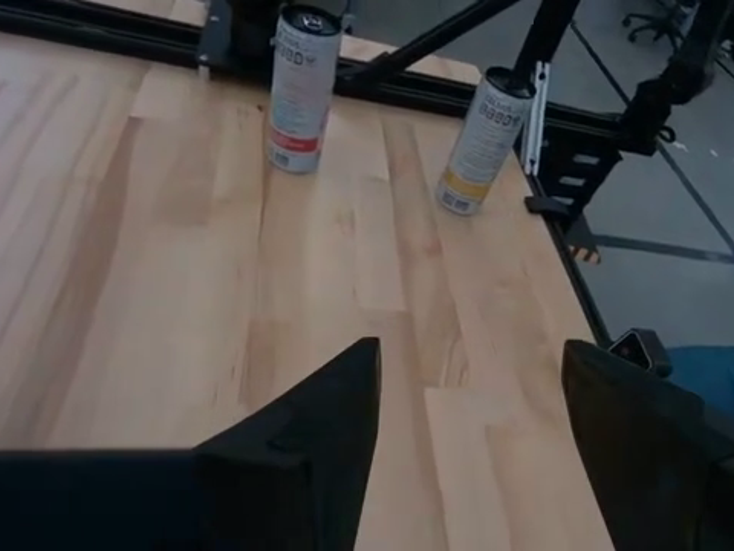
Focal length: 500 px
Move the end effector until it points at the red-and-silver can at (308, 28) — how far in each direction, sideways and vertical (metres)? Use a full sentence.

To line the gripper up with the red-and-silver can at (308, 28), it should move 0.126 m to the left and 0.116 m up.

